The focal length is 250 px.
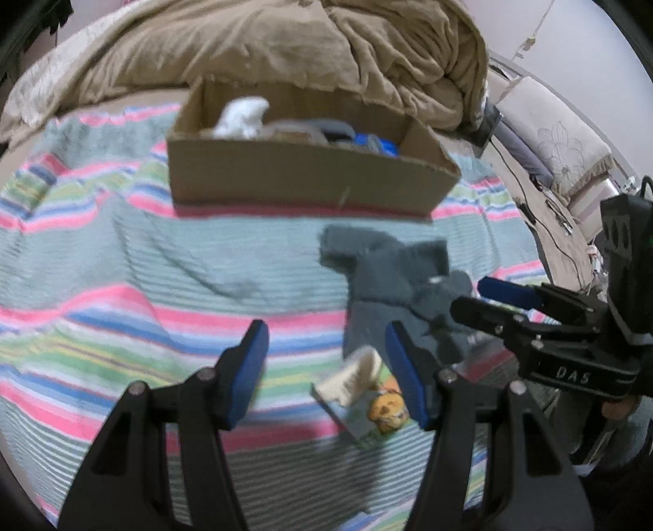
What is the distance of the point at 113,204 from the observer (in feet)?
0.42

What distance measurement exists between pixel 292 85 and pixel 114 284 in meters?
0.24

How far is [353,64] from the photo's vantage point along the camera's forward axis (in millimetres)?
363

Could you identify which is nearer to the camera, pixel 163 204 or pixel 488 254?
pixel 163 204

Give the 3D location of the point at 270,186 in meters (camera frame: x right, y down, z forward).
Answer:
(-0.041, -0.059, 0.180)

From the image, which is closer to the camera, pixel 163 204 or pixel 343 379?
pixel 343 379

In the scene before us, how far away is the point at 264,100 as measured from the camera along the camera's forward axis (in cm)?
20.4

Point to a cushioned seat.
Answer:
(563,135)

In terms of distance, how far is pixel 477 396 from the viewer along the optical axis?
0.07m

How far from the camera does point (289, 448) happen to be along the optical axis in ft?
0.40

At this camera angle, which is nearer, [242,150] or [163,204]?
[242,150]

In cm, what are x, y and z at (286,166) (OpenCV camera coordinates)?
(-2.6, -6.8, 16.4)

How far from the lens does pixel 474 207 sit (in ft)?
0.96

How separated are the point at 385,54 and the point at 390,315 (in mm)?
498

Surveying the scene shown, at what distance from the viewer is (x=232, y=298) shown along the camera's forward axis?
0.516 ft

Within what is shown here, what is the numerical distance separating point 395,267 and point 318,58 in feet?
1.37

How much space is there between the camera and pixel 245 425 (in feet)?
0.39

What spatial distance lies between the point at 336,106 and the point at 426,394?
274 millimetres
